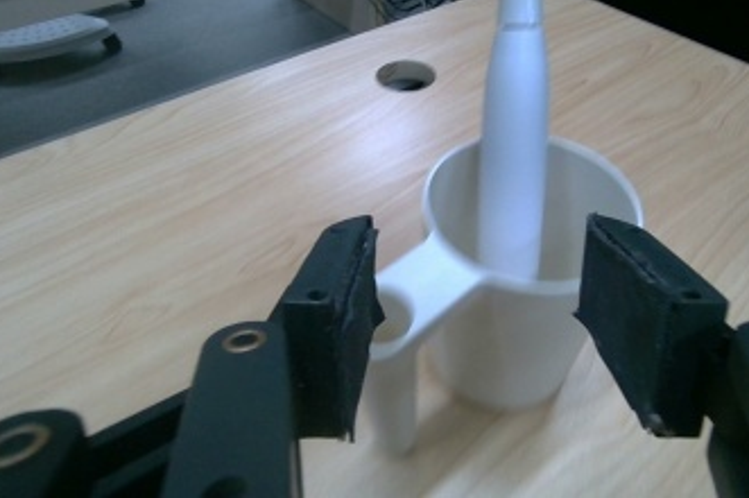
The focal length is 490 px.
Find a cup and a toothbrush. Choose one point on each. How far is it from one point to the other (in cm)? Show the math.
Cup: at (492, 322), depth: about 16.3 cm
Toothbrush: at (512, 166), depth: about 16.5 cm
Offset in the image plane: about 5.2 cm
Depth offset = 16.5 - 16.3 = 0.2 cm
Straight-line distance = sqrt(offset in the image plane^2 + depth offset^2) = sqrt(5.2^2 + 0.2^2) = 5.2 cm
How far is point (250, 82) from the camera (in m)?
0.395
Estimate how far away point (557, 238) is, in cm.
21.4
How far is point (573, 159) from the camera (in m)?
0.192
